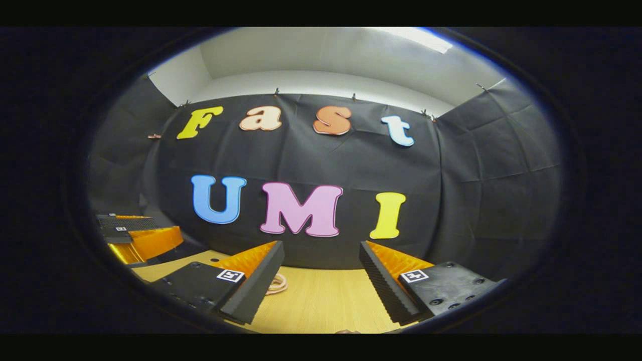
(1) Looking at this photo, would you say point x=368, y=84 is nearer to the camera than point x=439, y=137? Answer in JSON.
Solution: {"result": false}
(2) I'm checking: point x=286, y=154 further than 140 cm from the camera? Answer in JSON.
Solution: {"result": false}
(3) Let me know the depth of point x=313, y=121. Give it in centimeters. No need to be exact. Answer in JSON.
Solution: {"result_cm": 70}
(4) How far from point x=320, y=112 is point x=286, y=154? Give it in centimeters. No need to be exact. Answer in JSON.
Solution: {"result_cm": 33}
(5) Could you check if point x=320, y=112 is closer to the camera than 130 cm? Answer in JSON.
Solution: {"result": true}
(6) Please tell me the depth of point x=391, y=120 as seen from the camera. Give it in centimeters. No need to be exact. Answer in JSON.
Solution: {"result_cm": 72}
(7) Give an estimate of the distance between point x=439, y=137 and point x=313, y=121. Give it in centimeters. No need to be exact. Answer in JSON.
Solution: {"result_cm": 89}
